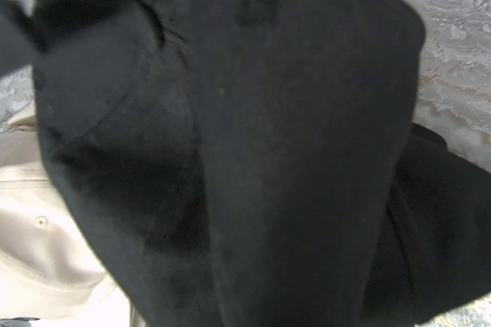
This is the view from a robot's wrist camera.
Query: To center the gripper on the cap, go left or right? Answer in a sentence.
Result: Horizontally, the cap is offset from the gripper to the left.
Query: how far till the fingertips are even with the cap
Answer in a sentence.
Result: Ignoring sideways offset, the cap is ahead of the fingertips along the tool axis by 0.090 m.
